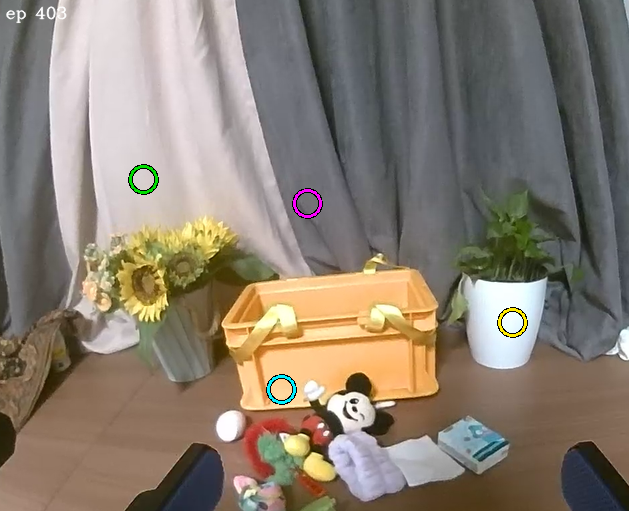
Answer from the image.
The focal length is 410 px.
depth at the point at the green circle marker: 72 cm
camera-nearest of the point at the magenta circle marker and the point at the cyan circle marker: the point at the cyan circle marker
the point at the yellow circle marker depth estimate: 55 cm
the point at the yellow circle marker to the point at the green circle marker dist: 69 cm
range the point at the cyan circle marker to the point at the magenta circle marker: 33 cm
